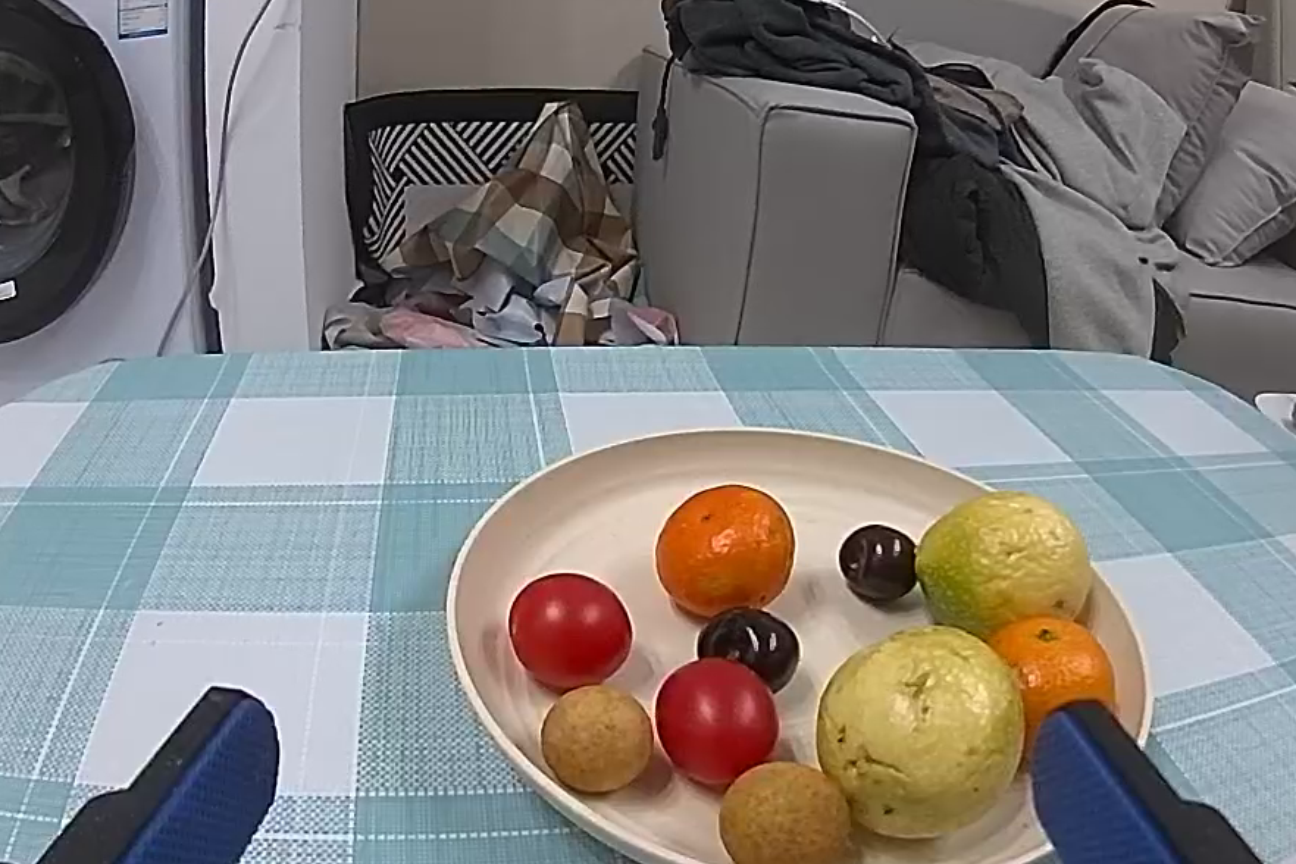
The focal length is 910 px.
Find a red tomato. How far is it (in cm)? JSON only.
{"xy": [573, 632], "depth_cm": 22.1}
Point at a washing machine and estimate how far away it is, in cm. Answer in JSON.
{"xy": [11, 22], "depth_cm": 80.6}
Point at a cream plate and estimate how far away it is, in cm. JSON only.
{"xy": [589, 513], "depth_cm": 29.7}
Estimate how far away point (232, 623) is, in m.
0.25
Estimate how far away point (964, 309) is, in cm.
103.3
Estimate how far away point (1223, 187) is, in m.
1.25
